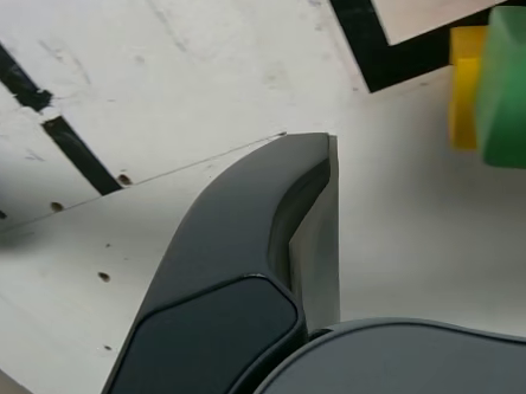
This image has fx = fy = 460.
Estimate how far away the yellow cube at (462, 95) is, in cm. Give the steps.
Actual span ≈ 5.2 cm
Endpoints: (458, 148), (469, 27)
Span in the image = √((469 - 458)² + (148 - 27)²) = 121 px
Distance = focal length × actual span / span in the image = 460 × 5.2 / 121 = 19.8 cm
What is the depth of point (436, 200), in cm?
26.0
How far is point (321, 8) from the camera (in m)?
0.21
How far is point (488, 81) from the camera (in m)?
0.16
